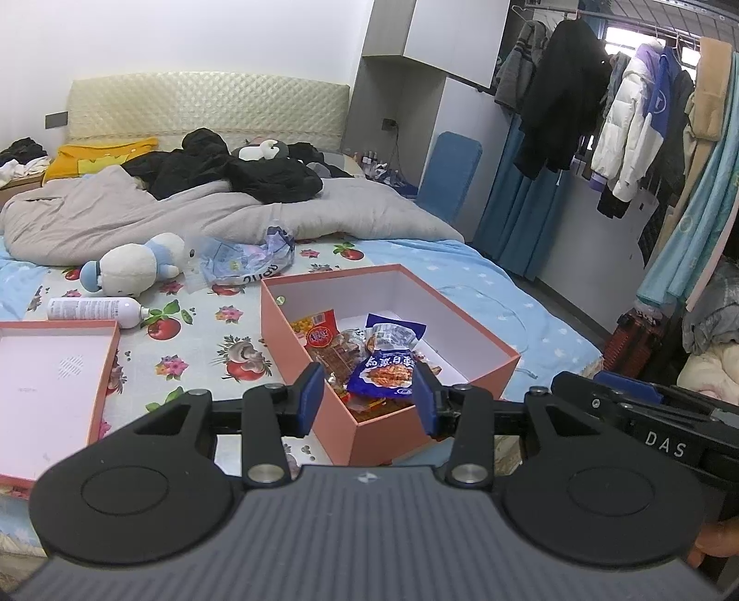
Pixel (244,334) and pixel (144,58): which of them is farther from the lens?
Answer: pixel (144,58)
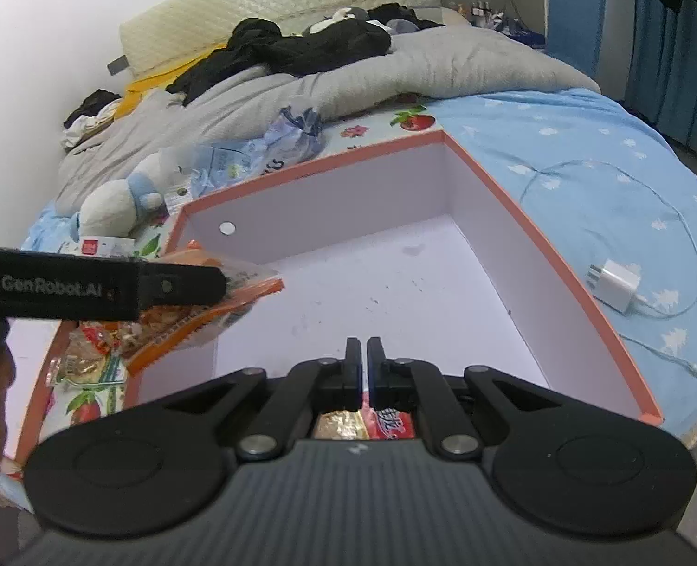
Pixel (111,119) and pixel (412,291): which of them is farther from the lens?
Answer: pixel (111,119)
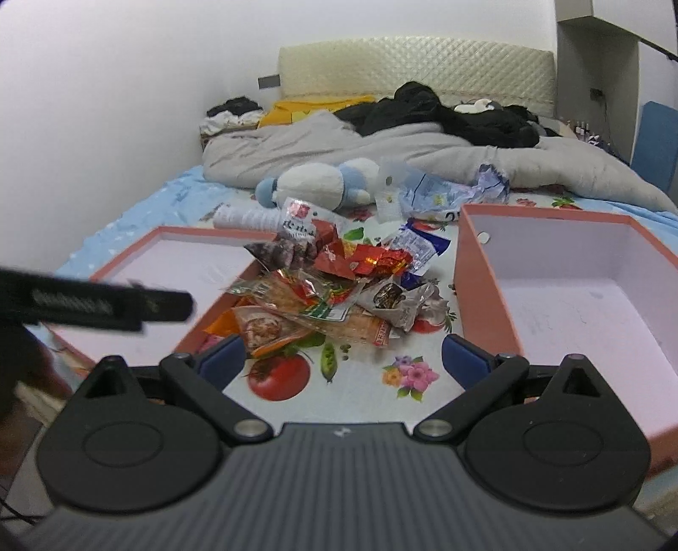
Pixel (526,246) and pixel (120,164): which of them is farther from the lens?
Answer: pixel (120,164)
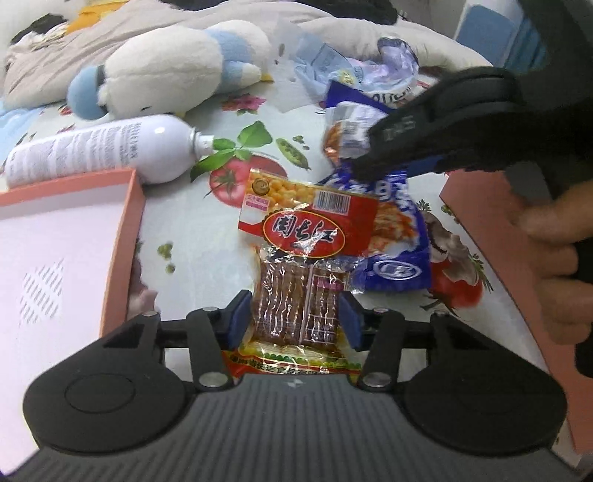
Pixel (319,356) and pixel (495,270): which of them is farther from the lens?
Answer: pixel (495,270)
